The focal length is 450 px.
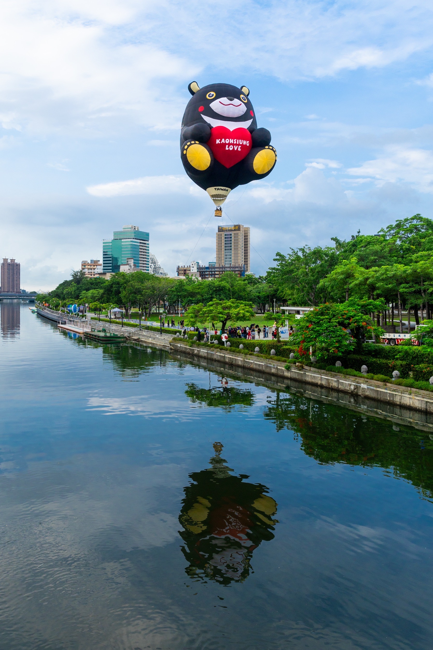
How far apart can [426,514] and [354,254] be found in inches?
1667

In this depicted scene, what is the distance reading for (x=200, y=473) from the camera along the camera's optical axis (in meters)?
18.6

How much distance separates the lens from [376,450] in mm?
21984

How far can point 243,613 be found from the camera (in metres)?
10.5

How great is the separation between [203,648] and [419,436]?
1809 cm

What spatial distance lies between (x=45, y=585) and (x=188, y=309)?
4381 centimetres

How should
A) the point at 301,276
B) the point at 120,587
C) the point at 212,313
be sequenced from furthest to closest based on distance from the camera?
the point at 301,276
the point at 212,313
the point at 120,587

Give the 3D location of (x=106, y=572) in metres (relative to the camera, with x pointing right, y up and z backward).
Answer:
(-2.89, -6.49, -11.83)

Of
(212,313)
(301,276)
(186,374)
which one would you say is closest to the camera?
(186,374)

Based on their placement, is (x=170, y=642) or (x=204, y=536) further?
(x=204, y=536)

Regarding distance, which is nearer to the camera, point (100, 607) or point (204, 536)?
point (100, 607)

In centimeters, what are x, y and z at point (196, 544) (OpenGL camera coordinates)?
(-57, -644, -1327)

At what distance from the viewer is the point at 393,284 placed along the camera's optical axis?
44.8 m

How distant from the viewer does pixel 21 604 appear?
10.7 meters

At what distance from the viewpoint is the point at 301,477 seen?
1834 centimetres

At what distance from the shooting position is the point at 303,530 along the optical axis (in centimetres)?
1399

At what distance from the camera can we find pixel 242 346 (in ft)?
151

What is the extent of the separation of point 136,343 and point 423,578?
59450mm

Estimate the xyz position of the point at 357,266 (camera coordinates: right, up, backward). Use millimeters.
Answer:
(15356, 6331, -49125)

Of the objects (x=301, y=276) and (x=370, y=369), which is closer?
(x=370, y=369)

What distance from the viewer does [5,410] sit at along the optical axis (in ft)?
91.8

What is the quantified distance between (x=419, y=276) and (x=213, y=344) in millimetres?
22480

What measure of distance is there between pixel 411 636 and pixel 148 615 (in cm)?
583
